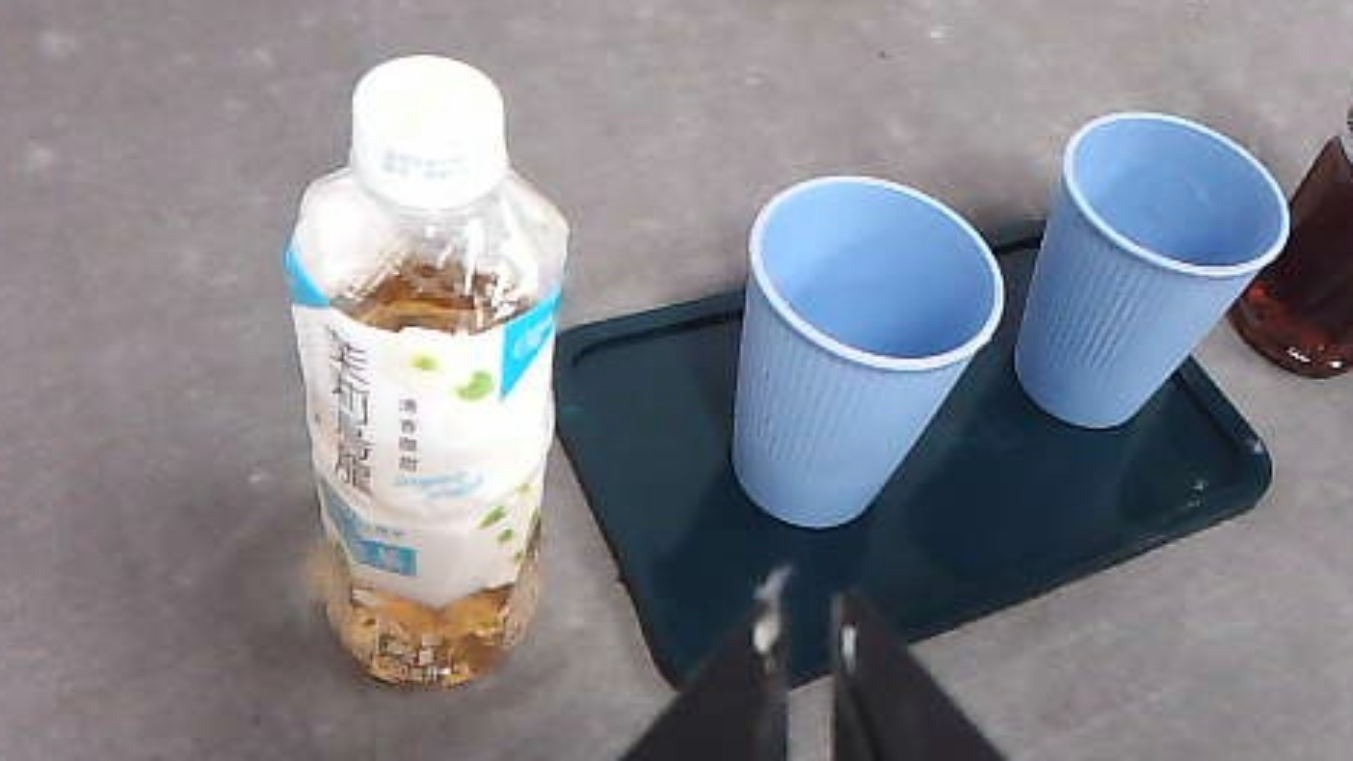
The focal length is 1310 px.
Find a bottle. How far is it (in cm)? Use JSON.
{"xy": [429, 256], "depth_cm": 27.9}
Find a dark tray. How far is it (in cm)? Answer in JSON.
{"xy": [1013, 502], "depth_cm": 50.2}
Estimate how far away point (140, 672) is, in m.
0.394
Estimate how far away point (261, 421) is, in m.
0.459
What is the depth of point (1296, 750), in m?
0.461
